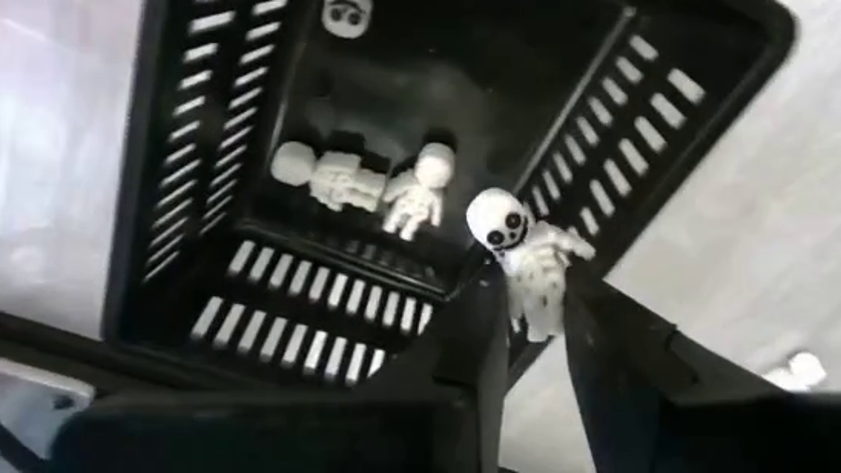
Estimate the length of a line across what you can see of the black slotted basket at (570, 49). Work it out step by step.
Physical span ≈ 12.4 cm
Edges: (126, 153), (703, 153)
Span in the image = 703 - 126 = 577 px
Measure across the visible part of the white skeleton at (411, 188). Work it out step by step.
Physical span ≈ 1.8 cm
Edges: (388, 183), (442, 196)
Span in the image = √((442 - 388)² + (196 - 183)²) = 56 px
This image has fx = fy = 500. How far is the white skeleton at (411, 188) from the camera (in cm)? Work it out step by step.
Distance from the camera = focal length · physical span / span in the image = 500 · 1.8 / 56 = 16.1 cm
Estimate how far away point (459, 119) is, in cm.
15.4
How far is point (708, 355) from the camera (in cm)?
6.7
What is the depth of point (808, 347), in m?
0.224
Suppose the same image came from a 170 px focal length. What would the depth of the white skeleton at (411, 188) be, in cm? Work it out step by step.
Distance from the camera = focal length · physical span / span in the image = 170 · 1.8 / 56 = 5.5 cm
